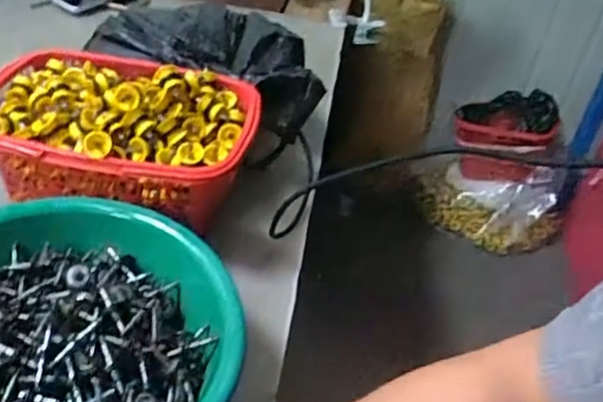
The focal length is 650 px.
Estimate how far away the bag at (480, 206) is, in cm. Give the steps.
Edges: (418, 188), (559, 229)
True size: about 35.0 cm
Size in pixels = sqrt((559 - 418)^2 + (229 - 188)^2) = 147 px
Distance from the camera = focal length * true size / size in pixels = 650 * 35.0 / 147 = 154.8 cm
